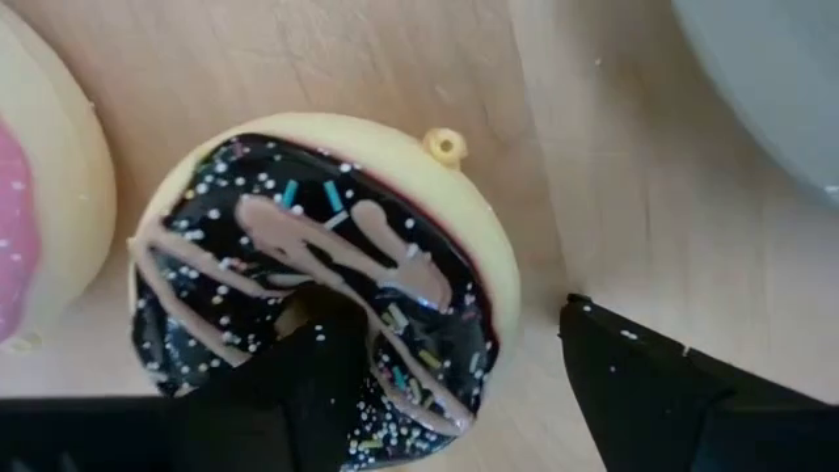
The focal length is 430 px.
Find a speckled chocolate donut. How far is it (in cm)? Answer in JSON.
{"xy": [283, 222], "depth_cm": 7.8}
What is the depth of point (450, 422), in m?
0.093
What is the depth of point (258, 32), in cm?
8.6
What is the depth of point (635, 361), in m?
0.073
